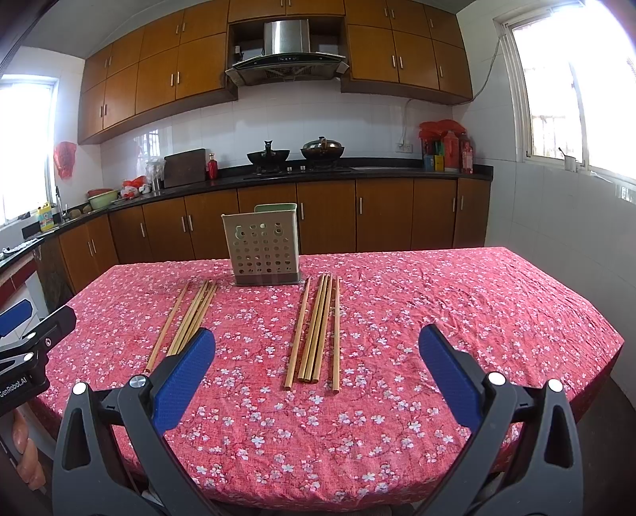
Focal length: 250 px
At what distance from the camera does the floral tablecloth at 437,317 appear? The range from the camera to the floral tablecloth at 437,317 is 34 centimeters.
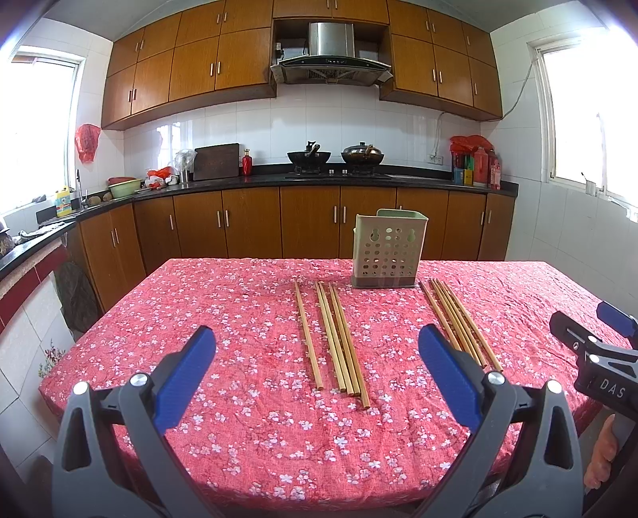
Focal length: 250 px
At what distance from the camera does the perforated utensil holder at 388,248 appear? The range from the camera to the perforated utensil holder at 388,248 is 44 centimeters.
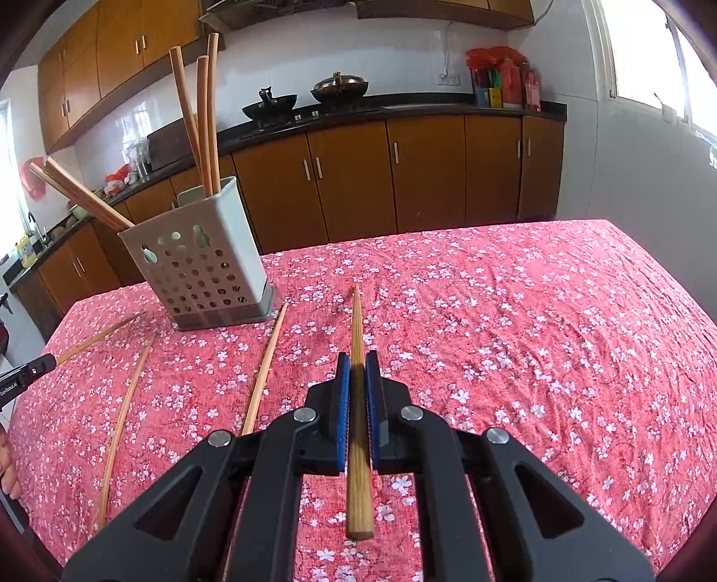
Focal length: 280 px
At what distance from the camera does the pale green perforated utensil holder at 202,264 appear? The range from the camera to the pale green perforated utensil holder at 202,264 is 23 centimeters.
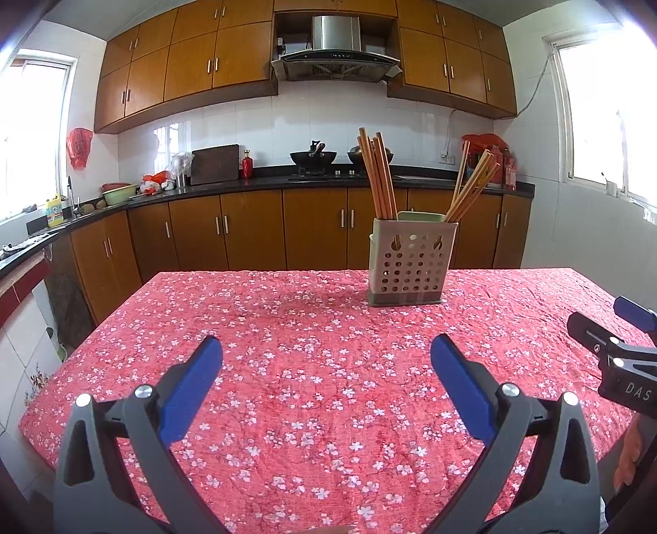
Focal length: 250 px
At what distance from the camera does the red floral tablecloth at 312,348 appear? The range from the camera to the red floral tablecloth at 312,348 is 31 centimeters.
